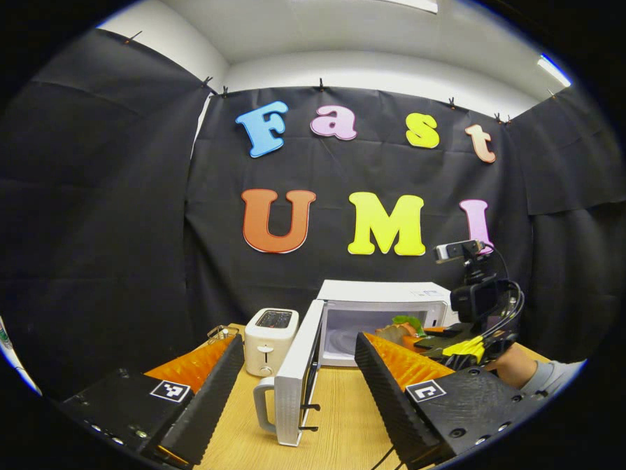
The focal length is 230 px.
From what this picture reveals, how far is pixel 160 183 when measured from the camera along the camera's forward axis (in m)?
0.755

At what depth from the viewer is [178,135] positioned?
0.805m

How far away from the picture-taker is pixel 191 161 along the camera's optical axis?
93.0 centimetres

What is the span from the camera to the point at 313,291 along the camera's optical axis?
3.032ft

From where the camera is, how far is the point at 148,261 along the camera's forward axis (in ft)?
2.325

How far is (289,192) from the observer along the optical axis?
96.4cm

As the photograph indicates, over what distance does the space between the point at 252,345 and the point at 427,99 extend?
1.603 m

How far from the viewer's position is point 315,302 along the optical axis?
0.507 m

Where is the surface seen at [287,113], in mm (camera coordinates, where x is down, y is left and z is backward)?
(-718, 124, -998)

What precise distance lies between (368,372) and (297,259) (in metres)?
0.834

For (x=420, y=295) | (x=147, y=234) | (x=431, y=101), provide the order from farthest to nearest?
1. (x=431, y=101)
2. (x=147, y=234)
3. (x=420, y=295)

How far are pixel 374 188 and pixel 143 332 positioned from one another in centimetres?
123.8

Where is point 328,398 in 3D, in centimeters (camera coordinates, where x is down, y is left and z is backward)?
(42.9, -4.0, -38.6)

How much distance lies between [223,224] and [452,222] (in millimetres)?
1066

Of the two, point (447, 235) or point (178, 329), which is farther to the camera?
point (447, 235)

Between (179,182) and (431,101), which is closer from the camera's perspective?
(179,182)

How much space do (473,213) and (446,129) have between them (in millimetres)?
572

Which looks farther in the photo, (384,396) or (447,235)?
(447,235)

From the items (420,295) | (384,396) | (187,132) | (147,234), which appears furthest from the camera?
(187,132)

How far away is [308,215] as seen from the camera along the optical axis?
0.961m

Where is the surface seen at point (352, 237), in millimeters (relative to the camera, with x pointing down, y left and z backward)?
(10, -170, -958)

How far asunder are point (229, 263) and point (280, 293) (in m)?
0.267

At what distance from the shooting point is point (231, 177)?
37.61 inches
